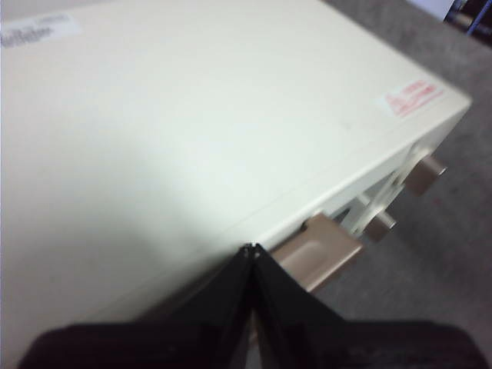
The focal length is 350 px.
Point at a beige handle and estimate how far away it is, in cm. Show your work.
Pixel: (319, 257)
Edge pixels: (299, 231), (335, 270)
Size in pixels = sqrt((335 - 299)^2 + (270 - 231)^2) = 53 px
Actual size: about 2.4 cm
Depth = focal length * actual size / size in pixels = 350 * 2.4 / 53 = 15.8 cm
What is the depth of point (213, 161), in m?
0.173
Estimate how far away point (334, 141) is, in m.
0.193
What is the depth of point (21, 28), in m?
0.220
